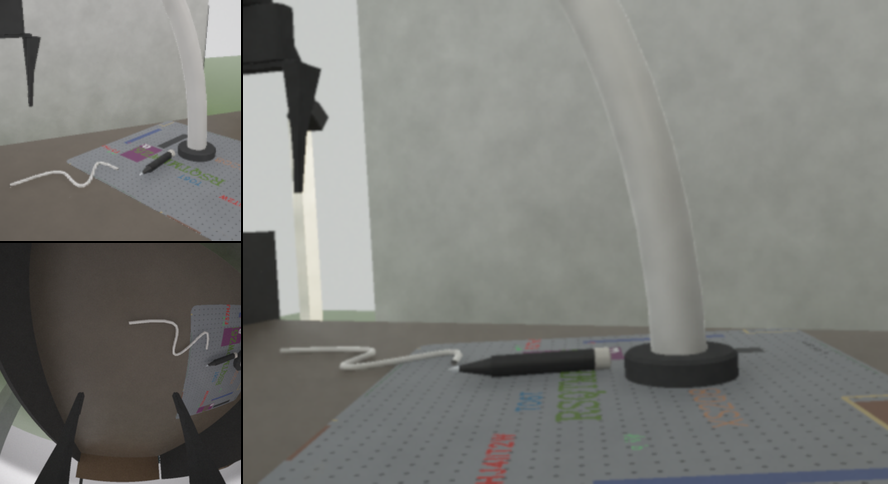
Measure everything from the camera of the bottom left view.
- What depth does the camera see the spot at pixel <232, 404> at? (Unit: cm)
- About 50.1 centimetres.
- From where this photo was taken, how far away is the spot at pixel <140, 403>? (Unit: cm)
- About 43.5 centimetres.
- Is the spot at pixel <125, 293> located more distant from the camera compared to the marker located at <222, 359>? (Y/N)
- N.
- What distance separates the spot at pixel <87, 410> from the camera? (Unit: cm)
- About 47.5 centimetres.
